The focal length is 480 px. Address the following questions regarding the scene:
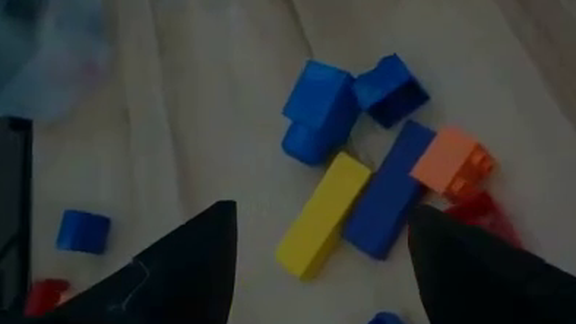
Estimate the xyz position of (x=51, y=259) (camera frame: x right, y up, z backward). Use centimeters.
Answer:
(-21.5, -8.8, -43.1)

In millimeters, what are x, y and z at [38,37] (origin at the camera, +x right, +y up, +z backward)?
(-305, 153, -567)

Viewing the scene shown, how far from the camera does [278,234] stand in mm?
304

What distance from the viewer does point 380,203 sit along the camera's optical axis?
0.839 ft

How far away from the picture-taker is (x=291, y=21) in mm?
349

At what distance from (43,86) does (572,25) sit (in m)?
0.437

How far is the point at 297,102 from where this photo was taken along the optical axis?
0.286m

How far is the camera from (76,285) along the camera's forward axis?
1.314 feet

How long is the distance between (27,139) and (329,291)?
0.412 metres

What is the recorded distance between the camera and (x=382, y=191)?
257 millimetres

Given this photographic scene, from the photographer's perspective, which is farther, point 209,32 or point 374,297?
point 209,32

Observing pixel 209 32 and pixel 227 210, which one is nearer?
pixel 227 210

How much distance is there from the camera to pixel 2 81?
48.9 centimetres

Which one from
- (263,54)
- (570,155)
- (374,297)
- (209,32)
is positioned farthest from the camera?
(209,32)

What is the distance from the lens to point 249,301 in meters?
0.301

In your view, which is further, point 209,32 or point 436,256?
point 209,32

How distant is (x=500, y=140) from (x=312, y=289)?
0.437 ft

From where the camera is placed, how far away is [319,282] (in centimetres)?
27.9

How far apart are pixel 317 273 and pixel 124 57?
30.2 centimetres

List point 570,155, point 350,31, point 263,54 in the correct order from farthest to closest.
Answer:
point 263,54 → point 350,31 → point 570,155

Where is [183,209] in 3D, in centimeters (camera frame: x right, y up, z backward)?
(-7.8, -3.5, -35.6)

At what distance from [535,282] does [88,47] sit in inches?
18.31

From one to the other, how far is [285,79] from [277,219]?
0.330 feet
